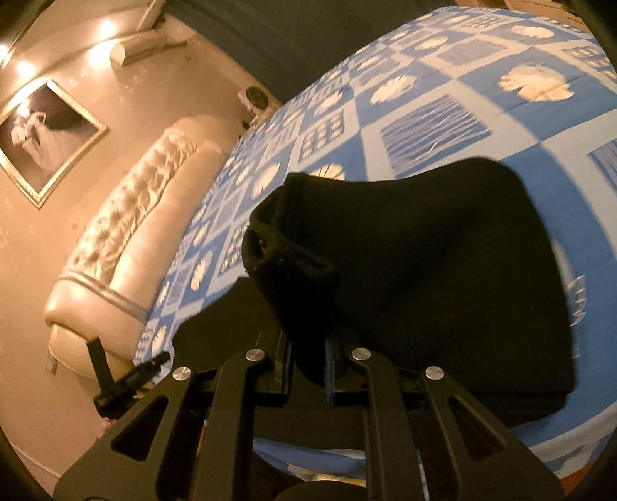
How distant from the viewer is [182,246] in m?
1.092

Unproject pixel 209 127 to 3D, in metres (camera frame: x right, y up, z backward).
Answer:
(-0.780, 0.961, -1.583)

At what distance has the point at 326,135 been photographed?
1.741 ft

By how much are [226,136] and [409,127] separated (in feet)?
5.668

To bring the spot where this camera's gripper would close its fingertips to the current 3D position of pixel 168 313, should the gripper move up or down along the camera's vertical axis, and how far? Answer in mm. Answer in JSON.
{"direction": "down", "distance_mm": 193}

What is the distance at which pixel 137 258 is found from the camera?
96.2cm

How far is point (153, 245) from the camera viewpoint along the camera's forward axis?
1.044m

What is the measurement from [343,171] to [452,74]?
1.013 ft

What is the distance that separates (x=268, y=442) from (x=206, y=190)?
145.9 centimetres

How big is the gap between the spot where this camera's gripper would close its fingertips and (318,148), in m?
0.475

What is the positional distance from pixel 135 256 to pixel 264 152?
0.813 meters

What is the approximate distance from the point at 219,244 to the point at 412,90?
62.6cm

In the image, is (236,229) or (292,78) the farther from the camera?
(292,78)

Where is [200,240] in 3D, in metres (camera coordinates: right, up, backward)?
(-0.434, 0.034, -0.889)

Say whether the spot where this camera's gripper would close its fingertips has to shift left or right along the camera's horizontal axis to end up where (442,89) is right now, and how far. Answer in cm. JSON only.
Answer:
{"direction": "right", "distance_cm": 23.3}

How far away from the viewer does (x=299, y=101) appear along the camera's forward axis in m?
1.139

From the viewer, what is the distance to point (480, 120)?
0.210 meters

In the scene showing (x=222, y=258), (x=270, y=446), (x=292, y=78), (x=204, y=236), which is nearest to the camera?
(x=270, y=446)

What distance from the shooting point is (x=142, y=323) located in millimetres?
861

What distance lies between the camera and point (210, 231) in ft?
2.799

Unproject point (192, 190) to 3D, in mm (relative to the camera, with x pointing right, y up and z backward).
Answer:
(-714, 360, -1307)

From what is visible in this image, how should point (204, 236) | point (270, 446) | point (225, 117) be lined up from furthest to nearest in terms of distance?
point (225, 117)
point (204, 236)
point (270, 446)

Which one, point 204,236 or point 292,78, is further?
point 292,78

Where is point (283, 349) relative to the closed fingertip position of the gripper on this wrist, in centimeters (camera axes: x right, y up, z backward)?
(-1.1, -0.2, 4.4)

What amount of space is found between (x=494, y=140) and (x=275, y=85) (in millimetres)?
2991

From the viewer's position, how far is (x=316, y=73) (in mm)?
2199

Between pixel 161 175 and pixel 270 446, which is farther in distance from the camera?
pixel 161 175
